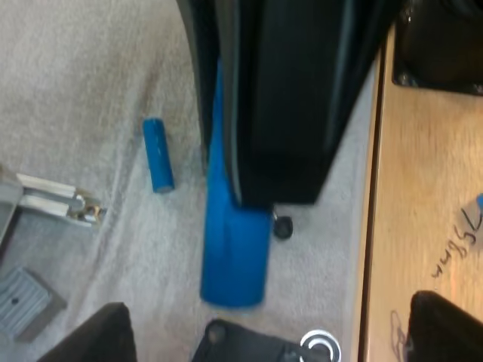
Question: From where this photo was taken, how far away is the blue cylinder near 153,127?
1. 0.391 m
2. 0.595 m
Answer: 1. 0.391 m

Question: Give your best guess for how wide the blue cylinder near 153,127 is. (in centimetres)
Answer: 1.7 cm

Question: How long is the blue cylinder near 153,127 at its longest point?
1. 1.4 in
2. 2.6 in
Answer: 2. 2.6 in

